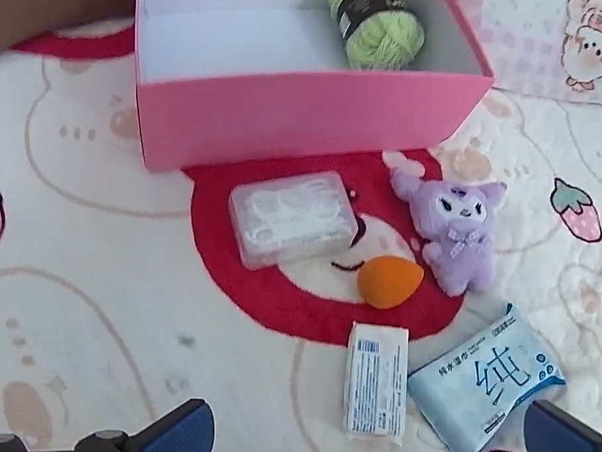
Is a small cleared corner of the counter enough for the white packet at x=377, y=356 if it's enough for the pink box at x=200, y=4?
yes
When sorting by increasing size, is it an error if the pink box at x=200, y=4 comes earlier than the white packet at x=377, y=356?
yes
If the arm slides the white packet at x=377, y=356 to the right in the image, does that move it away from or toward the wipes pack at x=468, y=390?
toward
